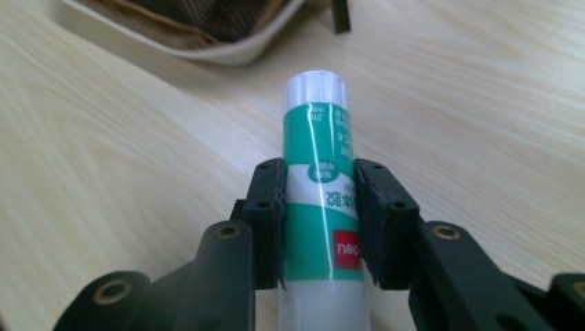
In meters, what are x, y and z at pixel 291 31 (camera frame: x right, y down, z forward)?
(0.000, -0.081, 0.181)

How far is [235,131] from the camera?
0.495 feet

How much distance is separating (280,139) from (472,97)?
95 millimetres

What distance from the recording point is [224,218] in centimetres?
13.0

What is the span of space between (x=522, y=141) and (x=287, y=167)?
0.359ft

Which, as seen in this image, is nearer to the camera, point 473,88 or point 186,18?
point 473,88

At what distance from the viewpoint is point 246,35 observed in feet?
0.492

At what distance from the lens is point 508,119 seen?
0.450ft

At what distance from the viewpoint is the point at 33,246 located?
0.439 feet

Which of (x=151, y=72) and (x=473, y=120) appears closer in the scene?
(x=473, y=120)

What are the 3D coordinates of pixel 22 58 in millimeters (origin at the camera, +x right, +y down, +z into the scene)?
(-178, -71, 197)

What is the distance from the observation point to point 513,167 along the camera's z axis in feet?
0.413

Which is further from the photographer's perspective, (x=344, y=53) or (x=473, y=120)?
(x=344, y=53)

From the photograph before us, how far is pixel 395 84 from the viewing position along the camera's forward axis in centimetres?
15.3

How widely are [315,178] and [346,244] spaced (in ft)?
0.068

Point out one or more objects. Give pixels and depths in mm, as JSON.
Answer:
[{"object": "glue stick", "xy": [318, 186], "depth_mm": 87}]

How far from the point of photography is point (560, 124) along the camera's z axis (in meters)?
0.133

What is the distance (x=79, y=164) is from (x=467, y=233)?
0.563 ft
